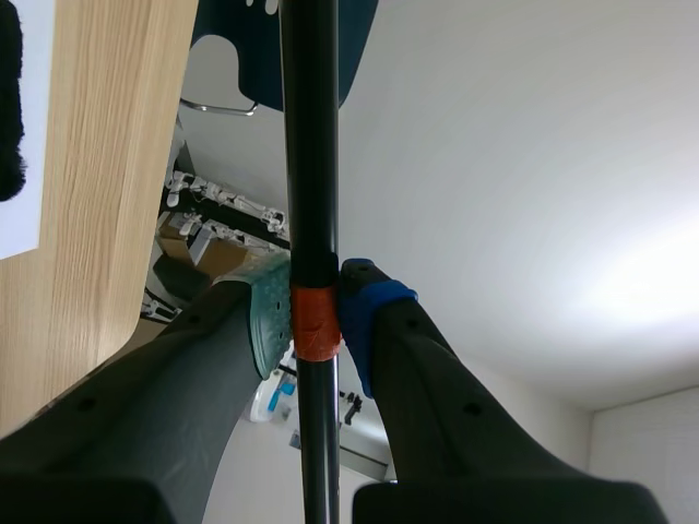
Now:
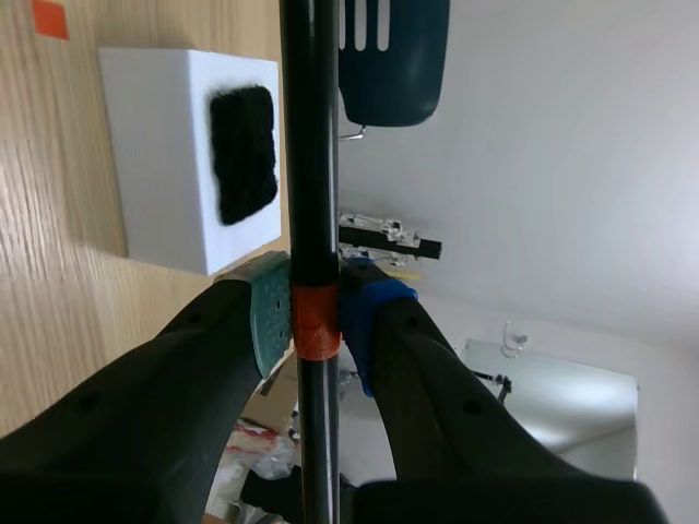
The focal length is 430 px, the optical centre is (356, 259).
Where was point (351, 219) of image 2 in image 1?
[230, 199]
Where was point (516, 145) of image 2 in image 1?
[415, 165]
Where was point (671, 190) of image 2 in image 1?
[541, 243]
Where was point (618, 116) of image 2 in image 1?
[514, 163]
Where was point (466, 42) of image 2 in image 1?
[390, 44]
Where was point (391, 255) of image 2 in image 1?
[268, 246]
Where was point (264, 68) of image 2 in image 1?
out of view
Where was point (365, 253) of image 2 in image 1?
[240, 238]
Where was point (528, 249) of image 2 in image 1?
[405, 268]
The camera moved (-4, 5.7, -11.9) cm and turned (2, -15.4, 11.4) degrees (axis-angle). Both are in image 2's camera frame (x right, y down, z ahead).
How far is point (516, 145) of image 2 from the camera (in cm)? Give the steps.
Match in image 1: (415, 165)
Lens distortion: small
With the camera's turn undone = (415, 165) rotated by (-2, 15.4, -11.4) degrees = (518, 152)
Shift in y = 152 - 145 = 7 px, too small to triangulate
Estimated depth ≈ 147.5 cm
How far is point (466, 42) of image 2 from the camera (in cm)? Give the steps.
Match in image 1: (390, 44)
Lens distortion: small
With the camera's turn undone = (390, 44) rotated by (-2, 15.4, -11.4) degrees = (465, 39)
Shift in y = 39 - 42 = -3 px, too small to triangulate
Estimated depth ≈ 122.8 cm
